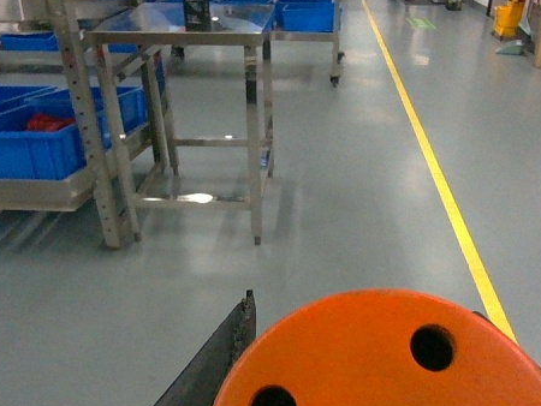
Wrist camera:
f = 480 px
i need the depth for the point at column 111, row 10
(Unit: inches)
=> 69.4
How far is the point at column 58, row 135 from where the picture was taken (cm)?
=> 153.5
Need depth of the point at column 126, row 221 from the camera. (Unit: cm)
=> 192.9
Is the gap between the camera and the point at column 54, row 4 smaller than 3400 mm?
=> yes
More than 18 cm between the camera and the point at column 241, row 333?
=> no
